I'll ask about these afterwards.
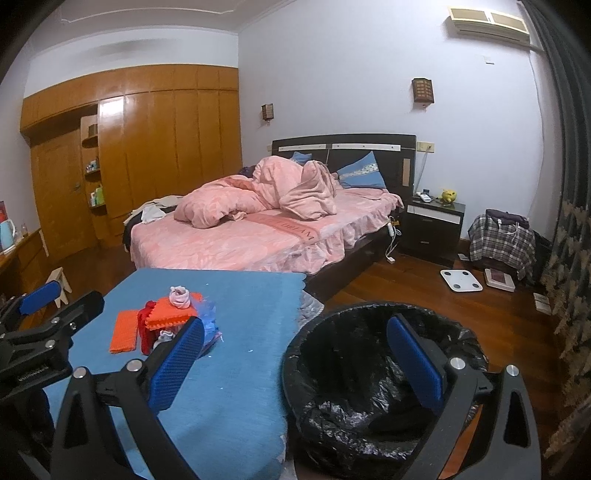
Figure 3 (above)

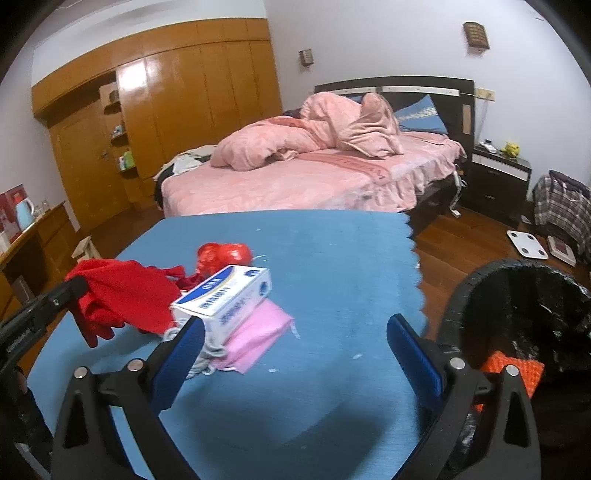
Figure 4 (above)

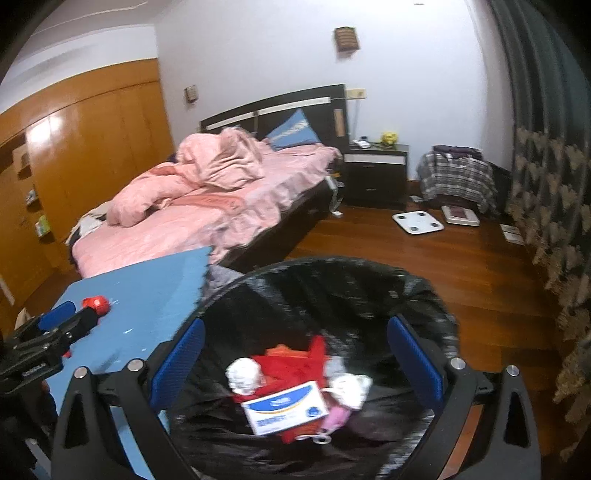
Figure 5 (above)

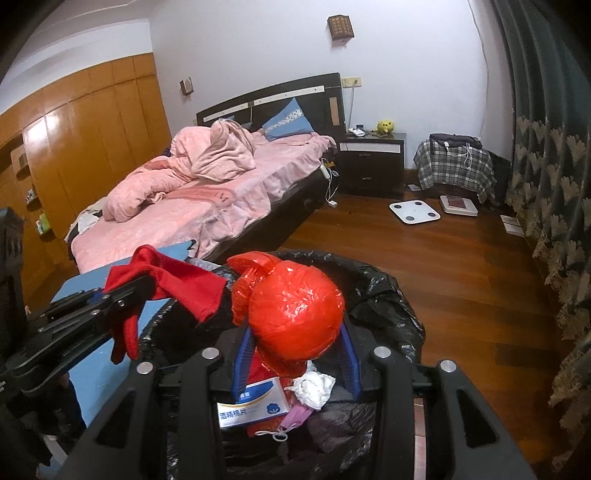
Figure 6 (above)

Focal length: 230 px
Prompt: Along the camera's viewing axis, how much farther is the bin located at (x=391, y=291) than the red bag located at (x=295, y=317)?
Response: 0.5 ft.

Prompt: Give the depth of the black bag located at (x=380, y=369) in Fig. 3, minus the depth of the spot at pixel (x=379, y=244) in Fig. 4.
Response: 0.3 ft.

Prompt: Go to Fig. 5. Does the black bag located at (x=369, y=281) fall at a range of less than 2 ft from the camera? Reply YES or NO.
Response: YES.

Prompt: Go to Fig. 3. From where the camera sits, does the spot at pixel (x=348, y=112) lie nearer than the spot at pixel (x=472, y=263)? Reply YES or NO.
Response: NO.

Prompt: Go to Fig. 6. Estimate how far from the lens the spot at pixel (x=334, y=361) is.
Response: 1.0 ft.

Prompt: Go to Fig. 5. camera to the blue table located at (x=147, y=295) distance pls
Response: 1.2 ft.

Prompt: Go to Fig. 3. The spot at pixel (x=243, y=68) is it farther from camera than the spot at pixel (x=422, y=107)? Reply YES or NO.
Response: YES.

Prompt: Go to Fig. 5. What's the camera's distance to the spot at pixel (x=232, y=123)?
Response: 7.4 ft.

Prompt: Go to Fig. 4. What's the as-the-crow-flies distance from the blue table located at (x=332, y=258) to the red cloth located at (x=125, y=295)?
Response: 0.8 ft.

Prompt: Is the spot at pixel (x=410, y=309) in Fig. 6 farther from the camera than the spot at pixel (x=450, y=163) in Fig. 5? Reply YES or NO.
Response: NO.

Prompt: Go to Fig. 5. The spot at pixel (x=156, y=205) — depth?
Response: 3.5 ft.

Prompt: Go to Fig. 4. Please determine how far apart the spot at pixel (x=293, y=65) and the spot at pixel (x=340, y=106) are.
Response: 7.8 ft.

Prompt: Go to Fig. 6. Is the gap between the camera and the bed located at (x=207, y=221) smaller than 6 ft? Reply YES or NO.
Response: YES.

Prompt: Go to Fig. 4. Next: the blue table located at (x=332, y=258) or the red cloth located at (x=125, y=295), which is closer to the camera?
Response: The red cloth.

